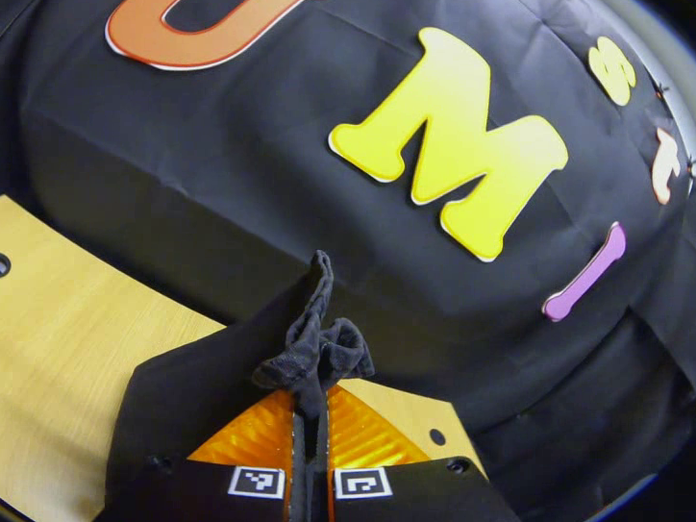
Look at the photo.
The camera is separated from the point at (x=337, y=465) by 73 millimeters.
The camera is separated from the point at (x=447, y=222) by 461 millimeters.
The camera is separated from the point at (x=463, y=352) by 620 millimeters.
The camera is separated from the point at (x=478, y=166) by 429 millimeters.
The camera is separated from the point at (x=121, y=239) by 373 millimeters.
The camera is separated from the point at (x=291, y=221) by 416 millimeters.
